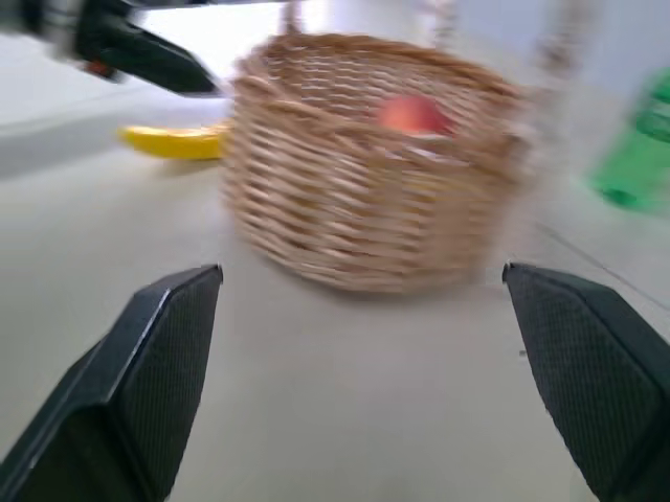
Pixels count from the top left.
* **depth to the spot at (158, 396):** 0.066 m
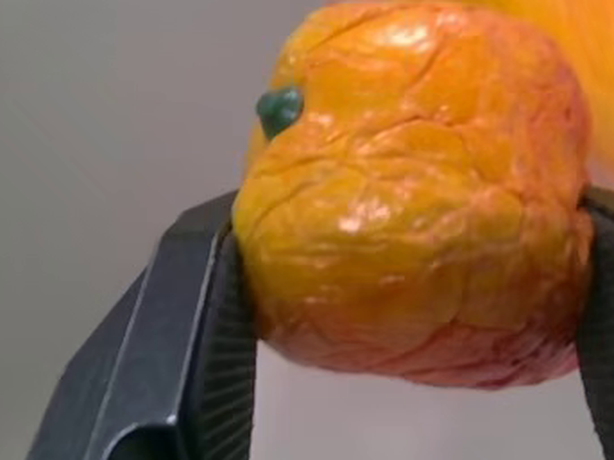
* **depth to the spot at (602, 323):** 0.077 m
